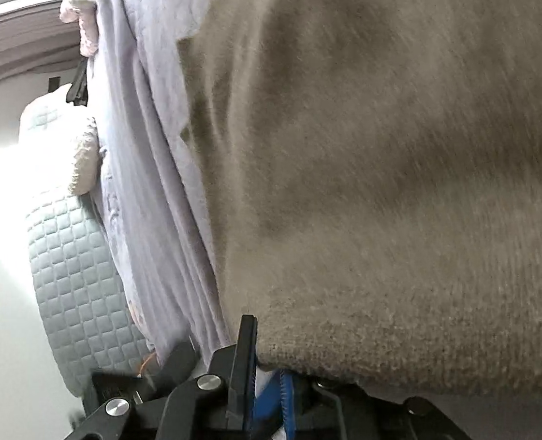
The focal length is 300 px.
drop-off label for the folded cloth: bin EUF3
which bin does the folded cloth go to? The folded cloth goes to bin EUF3.
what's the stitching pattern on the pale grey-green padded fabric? quilted grid of squares
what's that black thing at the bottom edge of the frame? the robot's gripper
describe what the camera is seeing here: A close-up of a brownish fuzzy cloth near a black gripper, with lighter bedding-like fabrics and a quilted item off to the left.
Find the real distance, not the image one, between the point at column 79, row 282 and the surface at column 291, row 423. 1341 millimeters
